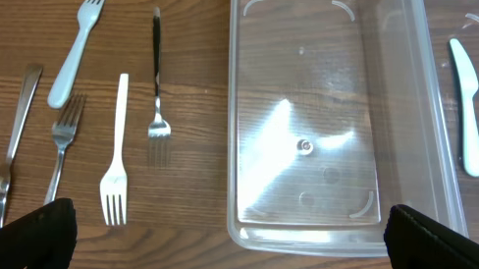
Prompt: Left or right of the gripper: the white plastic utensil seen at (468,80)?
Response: Right.

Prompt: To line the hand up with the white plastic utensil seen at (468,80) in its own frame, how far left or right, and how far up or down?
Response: Right: 29.1 centimetres and down: 7.5 centimetres.

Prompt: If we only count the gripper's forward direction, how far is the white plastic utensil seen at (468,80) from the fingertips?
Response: 29.2 centimetres.

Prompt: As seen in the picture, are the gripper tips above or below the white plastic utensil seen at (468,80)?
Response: Below.

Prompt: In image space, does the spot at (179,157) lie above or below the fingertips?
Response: Above.

